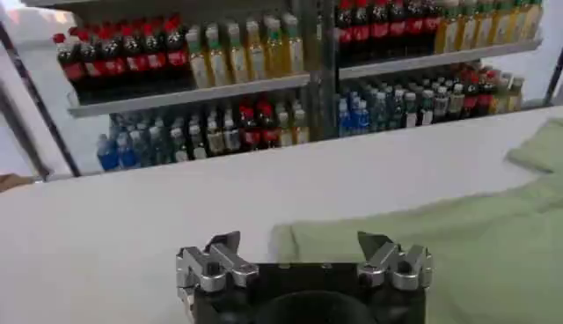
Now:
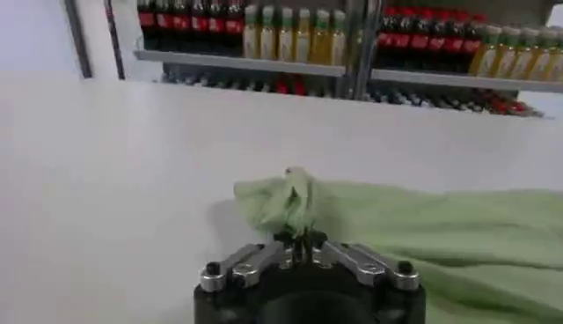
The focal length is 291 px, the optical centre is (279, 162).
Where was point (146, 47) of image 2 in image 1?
[82, 102]
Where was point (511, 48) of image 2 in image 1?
[471, 17]
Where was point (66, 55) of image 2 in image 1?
out of view
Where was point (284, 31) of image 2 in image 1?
[235, 50]
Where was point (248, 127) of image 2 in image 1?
[234, 229]
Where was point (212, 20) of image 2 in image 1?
[151, 56]
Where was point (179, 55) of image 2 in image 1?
[122, 102]
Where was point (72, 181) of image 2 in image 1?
out of view
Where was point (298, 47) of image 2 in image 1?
[254, 64]
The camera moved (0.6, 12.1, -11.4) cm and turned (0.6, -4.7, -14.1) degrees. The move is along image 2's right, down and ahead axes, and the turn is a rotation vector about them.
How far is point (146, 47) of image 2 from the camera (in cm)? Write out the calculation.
In image 1: (82, 102)
Lens distortion: small
With the camera's turn undone = (82, 102) rotated by (-0.6, 4.7, 14.1) degrees = (134, 67)
Shift in y = 67 - 47 = 20 px
Pixels from centre = 67 - 162 = -95 px
Depth = (focal length * move down - pixels from centre * move ahead) / shift = (291 * 12.1 - (-95) * (-11.4)) / 20 = (3521.1 - 1083) / 20 = 2438.1 / 20 = 121.9 cm
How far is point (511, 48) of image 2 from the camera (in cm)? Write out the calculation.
In image 1: (471, 17)
Lens distortion: small
With the camera's turn undone = (471, 17) rotated by (-0.6, 4.7, 14.1) degrees = (538, 69)
Shift in x = 538 - 511 = 27 px
Pixels from centre = 538 - 279 = 259 px
Depth = (focal length * move right - pixels from centre * move ahead) / shift = (291 * 0.6 - 259 * (-11.4)) / 27 = (174.6 - (-2952.6)) / 27 = 3127.2 / 27 = 115.8 cm
